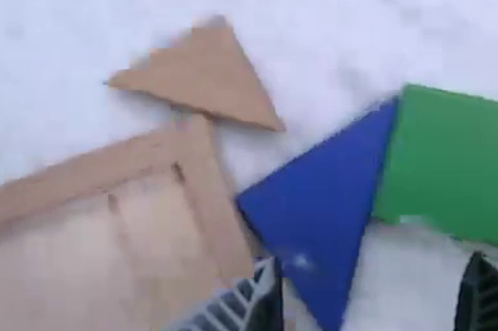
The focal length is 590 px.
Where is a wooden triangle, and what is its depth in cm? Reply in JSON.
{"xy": [202, 77], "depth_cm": 17.2}
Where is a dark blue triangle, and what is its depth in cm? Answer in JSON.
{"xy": [325, 202], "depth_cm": 16.8}
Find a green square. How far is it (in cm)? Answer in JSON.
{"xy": [460, 162], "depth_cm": 16.3}
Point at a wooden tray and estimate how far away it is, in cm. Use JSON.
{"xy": [44, 253], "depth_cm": 18.3}
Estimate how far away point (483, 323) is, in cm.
10.8
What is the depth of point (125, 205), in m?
0.178
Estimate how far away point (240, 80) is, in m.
0.170
